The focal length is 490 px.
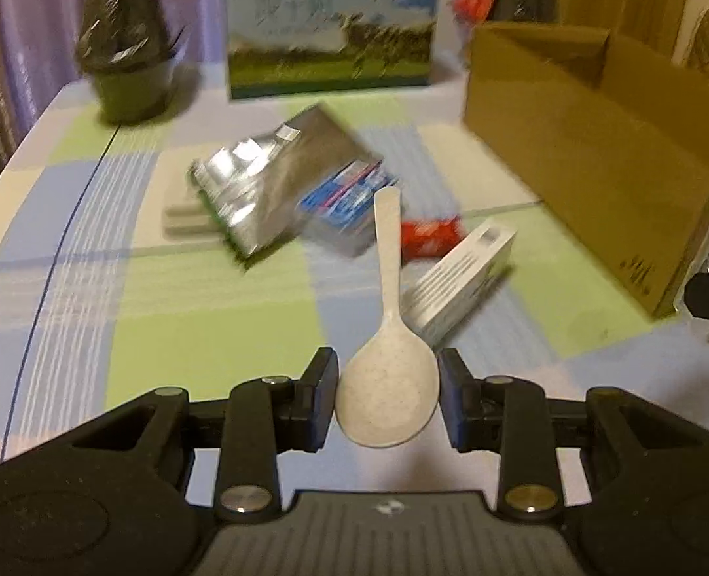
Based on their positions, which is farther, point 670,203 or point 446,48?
point 446,48

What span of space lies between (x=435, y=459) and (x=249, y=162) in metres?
0.265

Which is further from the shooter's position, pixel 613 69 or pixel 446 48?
pixel 446 48

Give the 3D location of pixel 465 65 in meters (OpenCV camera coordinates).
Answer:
(0.174, -0.353, 0.707)

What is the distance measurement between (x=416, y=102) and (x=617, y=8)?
22.78 inches

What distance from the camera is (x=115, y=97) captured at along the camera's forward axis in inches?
19.77

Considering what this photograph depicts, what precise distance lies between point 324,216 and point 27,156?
0.410 meters

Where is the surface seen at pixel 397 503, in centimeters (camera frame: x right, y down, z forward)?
(0.6, 3.0, 6.4)

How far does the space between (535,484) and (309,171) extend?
363mm

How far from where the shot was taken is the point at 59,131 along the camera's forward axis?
53.4 cm

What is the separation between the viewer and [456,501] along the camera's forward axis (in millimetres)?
63

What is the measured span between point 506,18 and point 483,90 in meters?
0.167

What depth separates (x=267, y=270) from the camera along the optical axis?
36.8 cm

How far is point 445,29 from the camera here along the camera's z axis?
76.2 centimetres

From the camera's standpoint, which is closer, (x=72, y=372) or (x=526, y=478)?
(x=526, y=478)

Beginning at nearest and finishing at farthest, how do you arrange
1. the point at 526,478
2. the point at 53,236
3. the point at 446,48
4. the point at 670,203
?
the point at 526,478, the point at 670,203, the point at 53,236, the point at 446,48

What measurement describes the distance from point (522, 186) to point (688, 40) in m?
0.805

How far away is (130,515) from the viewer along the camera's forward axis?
0.057 meters

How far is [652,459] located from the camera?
0.063m

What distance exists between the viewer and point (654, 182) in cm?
29.0

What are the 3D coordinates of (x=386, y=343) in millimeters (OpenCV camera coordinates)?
(10, 17, 151)

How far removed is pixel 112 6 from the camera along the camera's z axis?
428mm

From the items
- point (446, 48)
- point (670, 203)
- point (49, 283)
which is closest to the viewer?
point (670, 203)
